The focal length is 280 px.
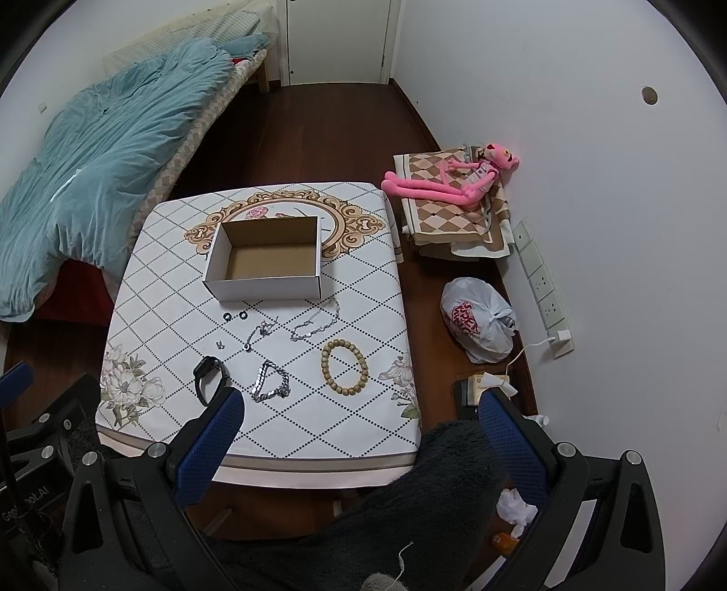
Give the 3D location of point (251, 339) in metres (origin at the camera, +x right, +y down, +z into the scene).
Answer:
(-0.172, 0.048, 0.416)

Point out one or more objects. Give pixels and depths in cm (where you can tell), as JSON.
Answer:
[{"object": "tied plastic bag", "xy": [477, 318], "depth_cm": 75.6}, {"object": "black band", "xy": [208, 378]}, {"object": "dark fuzzy chair", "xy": [409, 500]}, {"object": "patterned table", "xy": [364, 291], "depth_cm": 46.6}, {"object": "wooden bead bracelet", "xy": [344, 366]}, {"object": "silver chain bracelet", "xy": [271, 383]}]

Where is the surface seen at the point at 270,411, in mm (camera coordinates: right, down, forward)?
(-131, 148, 371)

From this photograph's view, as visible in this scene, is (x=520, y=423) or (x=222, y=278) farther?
(x=222, y=278)

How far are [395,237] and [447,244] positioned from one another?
11.56 inches

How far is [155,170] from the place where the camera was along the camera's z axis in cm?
53.9

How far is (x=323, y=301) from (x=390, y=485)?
29.8 centimetres

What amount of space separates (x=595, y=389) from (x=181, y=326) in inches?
36.65

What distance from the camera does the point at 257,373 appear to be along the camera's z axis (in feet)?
1.29

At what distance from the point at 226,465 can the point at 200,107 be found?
1102mm

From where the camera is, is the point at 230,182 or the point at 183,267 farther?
the point at 230,182

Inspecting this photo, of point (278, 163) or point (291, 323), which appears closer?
point (291, 323)

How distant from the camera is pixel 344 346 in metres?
0.42

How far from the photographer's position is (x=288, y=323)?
17.04 inches

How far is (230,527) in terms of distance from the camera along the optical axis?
598 mm

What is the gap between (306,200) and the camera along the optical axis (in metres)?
0.55

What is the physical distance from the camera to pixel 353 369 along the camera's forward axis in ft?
1.34

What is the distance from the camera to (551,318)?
0.69m
